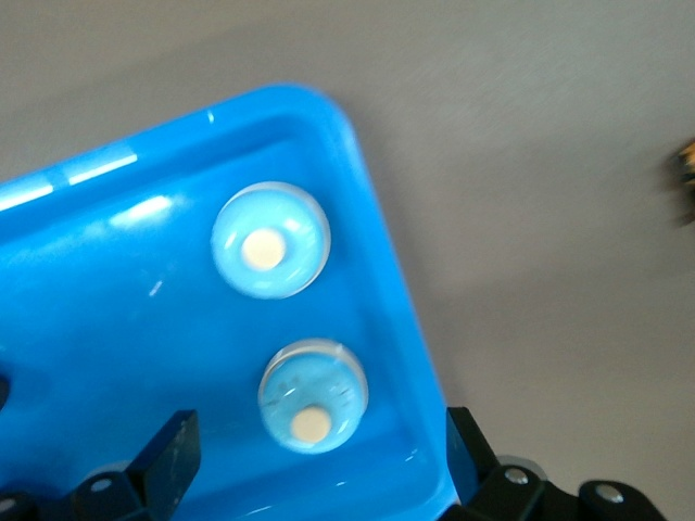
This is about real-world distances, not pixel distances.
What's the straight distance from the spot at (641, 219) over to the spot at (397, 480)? Just about 21.9 cm.
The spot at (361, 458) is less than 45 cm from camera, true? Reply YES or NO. YES.
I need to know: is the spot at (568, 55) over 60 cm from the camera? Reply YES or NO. NO.
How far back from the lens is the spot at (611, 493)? I'd say 9.4 cm.
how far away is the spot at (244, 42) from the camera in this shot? That's 22.9 cm.
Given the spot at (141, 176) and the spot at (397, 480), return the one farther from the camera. The spot at (397, 480) is further.
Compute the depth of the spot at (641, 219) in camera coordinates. That's 25.2 cm.
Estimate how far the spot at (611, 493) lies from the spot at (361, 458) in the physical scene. Approximately 20.2 cm.
